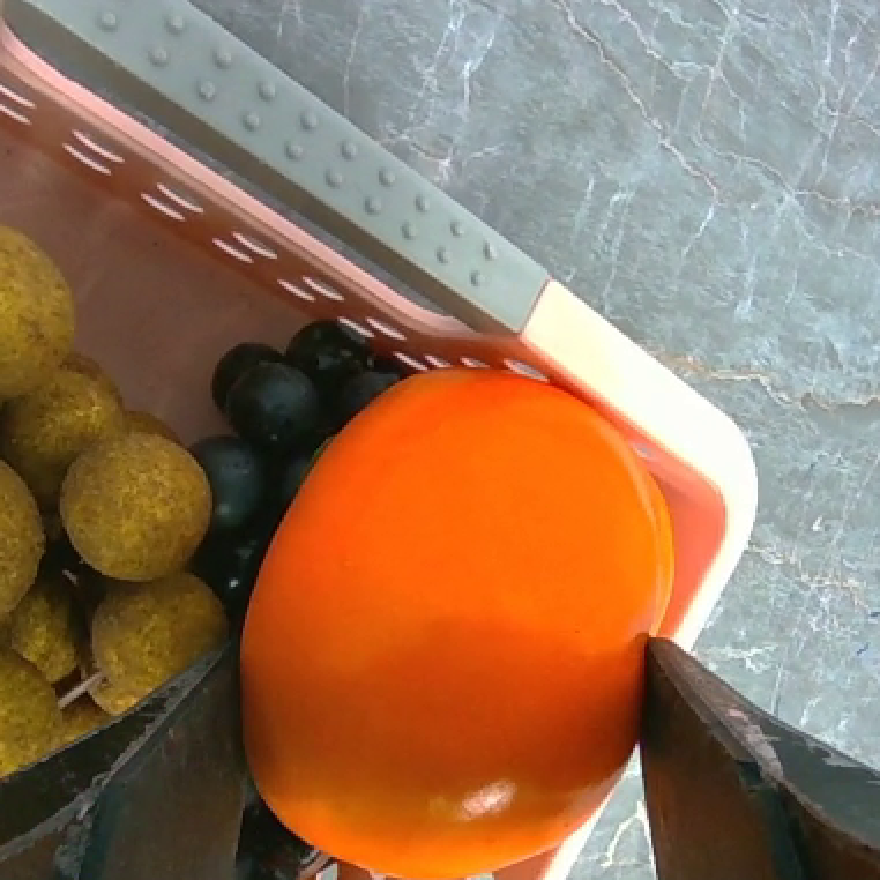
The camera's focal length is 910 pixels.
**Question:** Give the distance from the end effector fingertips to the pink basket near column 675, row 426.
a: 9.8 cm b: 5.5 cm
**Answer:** b: 5.5 cm

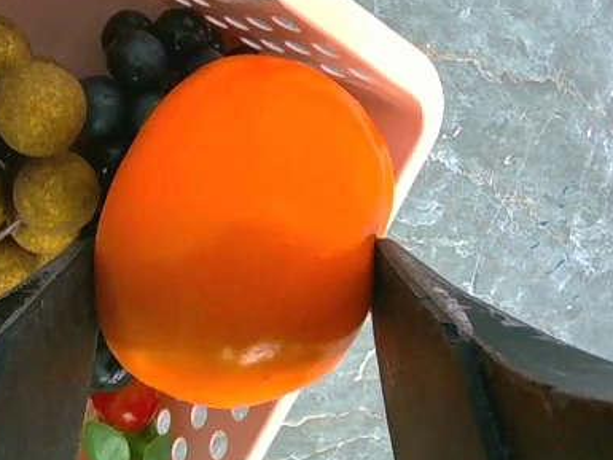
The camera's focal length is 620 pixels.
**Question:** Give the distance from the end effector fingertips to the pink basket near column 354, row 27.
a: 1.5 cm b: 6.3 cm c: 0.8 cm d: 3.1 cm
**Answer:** b: 6.3 cm

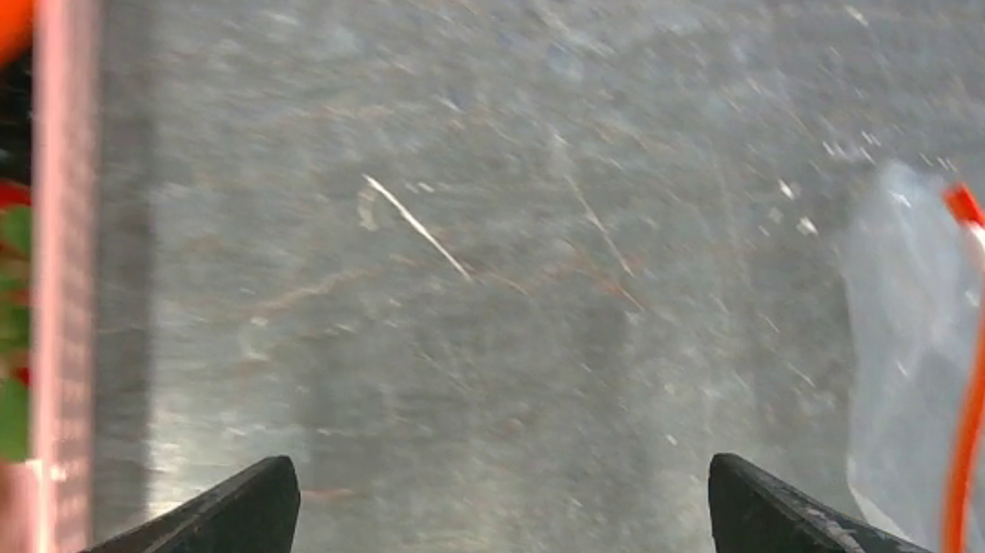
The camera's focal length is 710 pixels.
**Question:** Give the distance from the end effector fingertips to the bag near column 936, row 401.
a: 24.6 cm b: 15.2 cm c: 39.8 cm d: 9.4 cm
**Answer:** c: 39.8 cm

